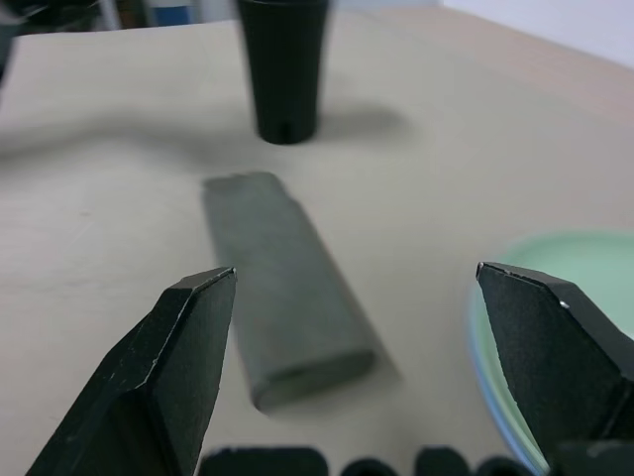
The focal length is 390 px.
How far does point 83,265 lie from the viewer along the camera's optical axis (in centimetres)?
22.8

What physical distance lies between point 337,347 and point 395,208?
13.4cm

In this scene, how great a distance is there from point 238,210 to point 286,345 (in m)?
0.094

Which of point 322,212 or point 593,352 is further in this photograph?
point 322,212

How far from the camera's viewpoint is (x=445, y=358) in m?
0.184

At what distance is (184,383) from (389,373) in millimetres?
131

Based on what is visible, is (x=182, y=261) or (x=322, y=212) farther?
(x=322, y=212)

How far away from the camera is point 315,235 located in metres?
0.221

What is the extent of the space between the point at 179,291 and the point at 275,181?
178mm

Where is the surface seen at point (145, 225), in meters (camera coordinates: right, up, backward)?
(-0.107, 0.009, -0.256)

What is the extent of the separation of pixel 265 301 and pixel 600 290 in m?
0.186

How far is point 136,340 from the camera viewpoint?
0.066 metres

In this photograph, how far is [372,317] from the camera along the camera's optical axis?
20.2cm

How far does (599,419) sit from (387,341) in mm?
132

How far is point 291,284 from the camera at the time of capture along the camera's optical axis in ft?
0.619

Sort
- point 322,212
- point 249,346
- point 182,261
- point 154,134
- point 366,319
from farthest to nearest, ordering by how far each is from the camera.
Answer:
1. point 154,134
2. point 322,212
3. point 182,261
4. point 366,319
5. point 249,346

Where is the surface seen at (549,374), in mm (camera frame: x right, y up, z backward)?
(46, -26, -73)

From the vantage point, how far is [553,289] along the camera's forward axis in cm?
7.5

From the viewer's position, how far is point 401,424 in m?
0.163

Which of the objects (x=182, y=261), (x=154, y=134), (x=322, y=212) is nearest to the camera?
(x=182, y=261)

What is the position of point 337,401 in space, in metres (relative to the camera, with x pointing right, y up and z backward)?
(0.013, -0.072, -0.171)

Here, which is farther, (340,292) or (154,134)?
(154,134)

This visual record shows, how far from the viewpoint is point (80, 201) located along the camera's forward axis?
10.81 inches
